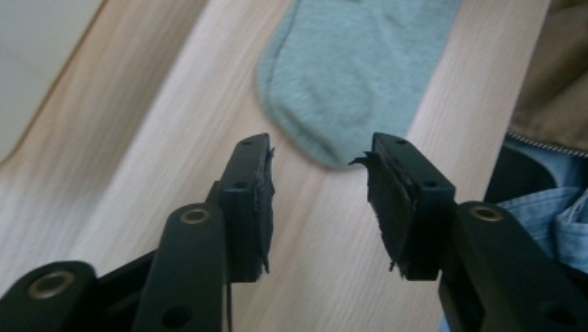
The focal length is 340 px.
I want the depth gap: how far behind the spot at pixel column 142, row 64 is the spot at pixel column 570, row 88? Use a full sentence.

The difference in camera distance, the spot at pixel column 570, row 88 minus the spot at pixel column 142, row 64, is 104 mm.

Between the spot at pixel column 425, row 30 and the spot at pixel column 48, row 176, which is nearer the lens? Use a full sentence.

Between the spot at pixel column 425, row 30 and the spot at pixel column 48, row 176, the nearer to the camera turns out to be the spot at pixel column 48, row 176.

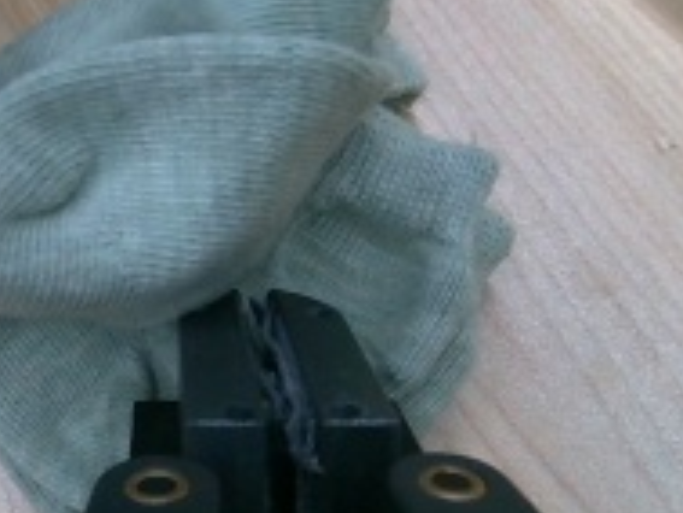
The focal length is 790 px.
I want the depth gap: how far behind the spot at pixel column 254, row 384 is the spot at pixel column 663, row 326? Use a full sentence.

The difference in camera distance, the spot at pixel column 663, row 326 minus the spot at pixel column 254, row 384, is 50 mm.

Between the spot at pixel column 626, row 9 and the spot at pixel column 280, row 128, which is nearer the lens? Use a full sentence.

Between the spot at pixel column 626, row 9 and the spot at pixel column 280, row 128, the nearer to the camera turns out to be the spot at pixel column 280, row 128.

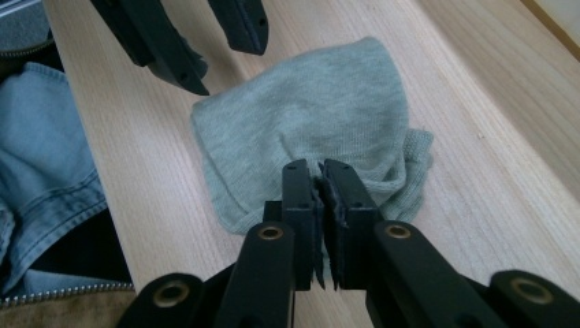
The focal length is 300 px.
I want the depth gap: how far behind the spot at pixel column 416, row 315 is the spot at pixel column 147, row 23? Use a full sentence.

The difference in camera distance, the spot at pixel column 147, row 23 minus the spot at pixel column 416, row 315, is 48 mm.

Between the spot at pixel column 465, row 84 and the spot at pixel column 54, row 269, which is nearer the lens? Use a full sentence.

Between the spot at pixel column 465, row 84 and the spot at pixel column 54, row 269, the nearer to the camera turns out to be the spot at pixel column 465, row 84.

